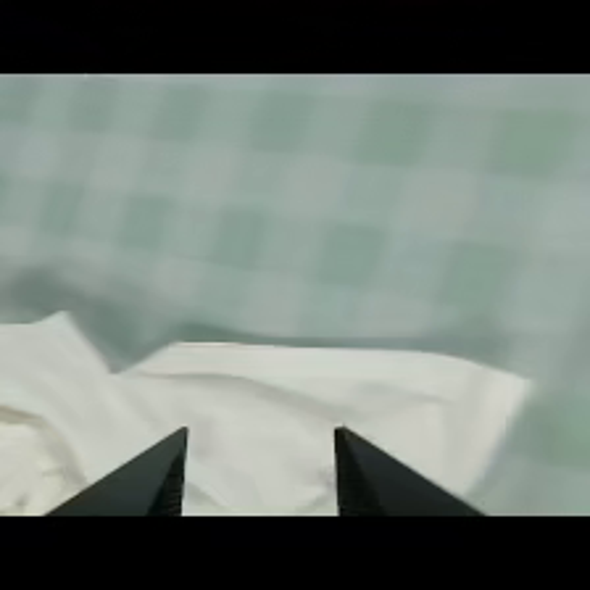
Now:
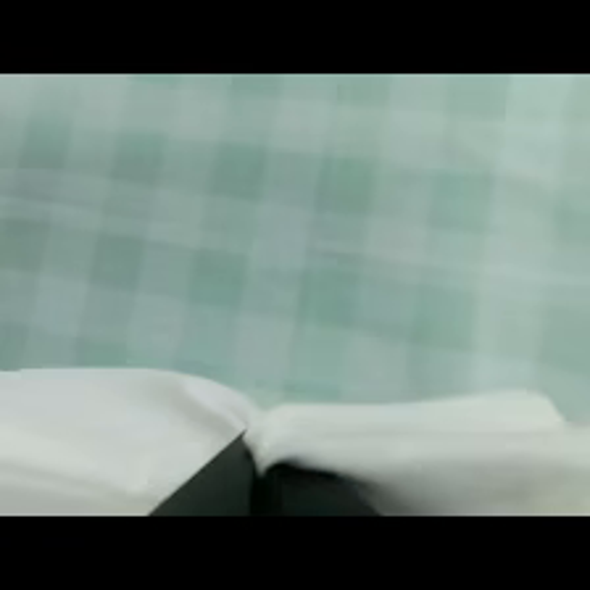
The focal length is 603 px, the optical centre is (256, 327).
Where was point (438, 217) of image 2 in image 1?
out of view
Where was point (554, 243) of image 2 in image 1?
out of view
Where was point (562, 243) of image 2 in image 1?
out of view
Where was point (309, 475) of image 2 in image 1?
on the gripper
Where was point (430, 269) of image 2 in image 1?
out of view
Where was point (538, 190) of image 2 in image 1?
out of view
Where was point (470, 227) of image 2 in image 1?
out of view
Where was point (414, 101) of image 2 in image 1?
out of view
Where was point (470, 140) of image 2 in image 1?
out of view
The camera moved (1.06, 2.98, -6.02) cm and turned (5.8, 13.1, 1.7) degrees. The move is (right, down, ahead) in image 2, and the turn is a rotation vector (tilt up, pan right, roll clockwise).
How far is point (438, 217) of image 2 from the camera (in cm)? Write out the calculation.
Same point in image 1: out of view, so can't triangulate
Estimated depth ≈ 42.3 cm
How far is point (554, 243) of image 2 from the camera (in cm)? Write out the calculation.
Same point in image 1: out of view, so can't triangulate
Estimated depth ≈ 40.1 cm
